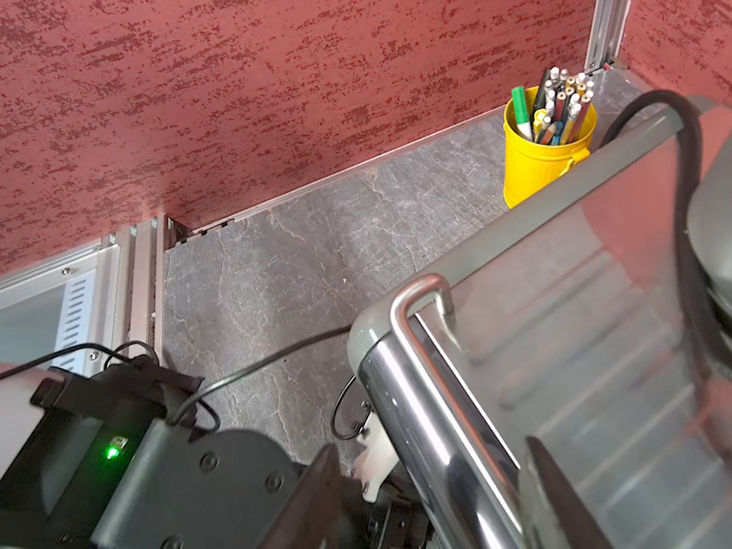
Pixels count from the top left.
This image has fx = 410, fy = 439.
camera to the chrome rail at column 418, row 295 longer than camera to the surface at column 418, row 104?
no
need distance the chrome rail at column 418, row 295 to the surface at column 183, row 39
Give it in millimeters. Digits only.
468
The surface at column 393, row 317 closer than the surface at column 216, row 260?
yes
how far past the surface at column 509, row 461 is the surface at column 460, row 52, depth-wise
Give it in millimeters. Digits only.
446
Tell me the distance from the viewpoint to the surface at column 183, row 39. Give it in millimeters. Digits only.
471
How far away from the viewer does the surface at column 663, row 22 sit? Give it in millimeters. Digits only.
495
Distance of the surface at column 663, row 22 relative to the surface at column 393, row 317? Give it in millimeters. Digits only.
633
